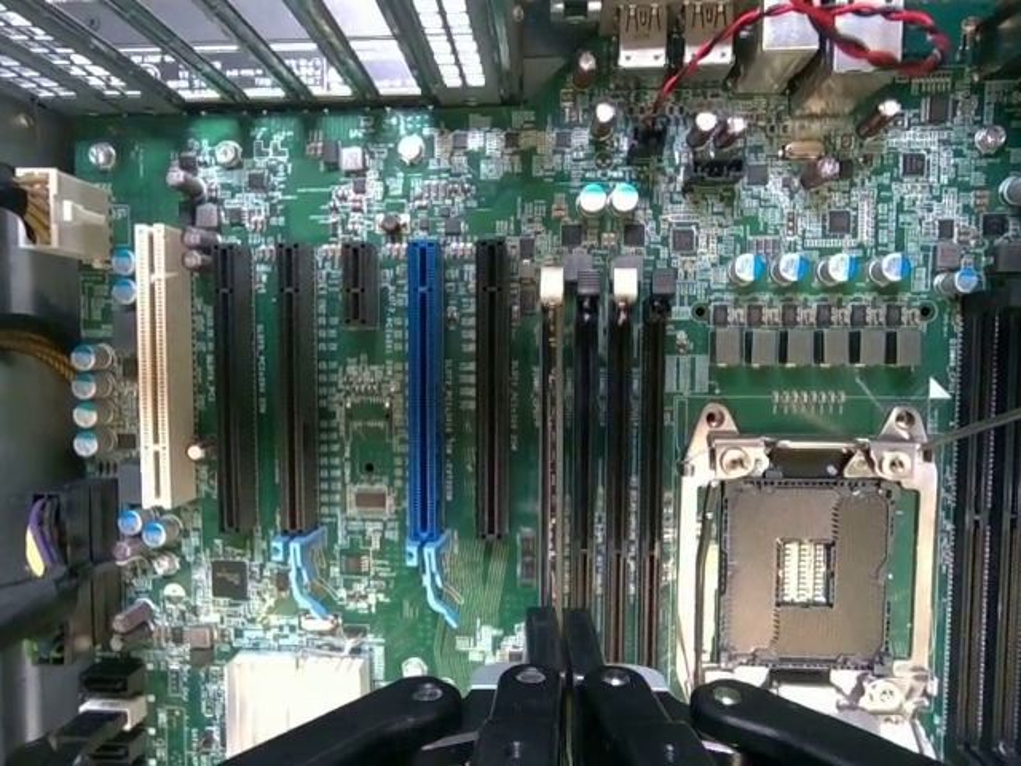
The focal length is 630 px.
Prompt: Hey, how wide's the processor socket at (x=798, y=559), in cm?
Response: 4.9 cm

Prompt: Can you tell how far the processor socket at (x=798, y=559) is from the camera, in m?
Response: 0.192 m

